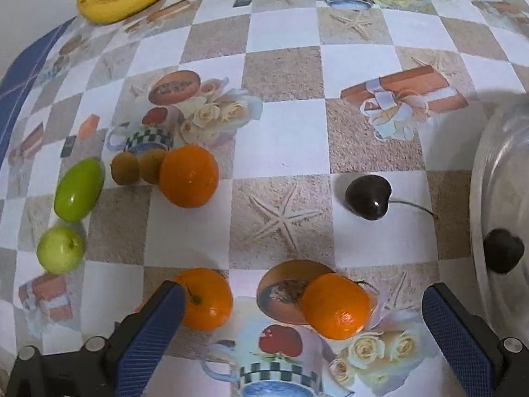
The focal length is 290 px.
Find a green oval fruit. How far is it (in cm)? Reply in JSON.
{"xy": [79, 189], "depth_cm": 17.4}
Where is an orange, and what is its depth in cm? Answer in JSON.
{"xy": [335, 306], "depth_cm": 13.1}
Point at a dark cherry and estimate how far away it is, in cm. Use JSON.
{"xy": [367, 196], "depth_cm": 16.2}
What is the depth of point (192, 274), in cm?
14.9
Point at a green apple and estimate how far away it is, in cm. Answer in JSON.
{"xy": [60, 249], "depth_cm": 15.5}
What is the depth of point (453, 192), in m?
0.176
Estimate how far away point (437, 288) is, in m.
0.097
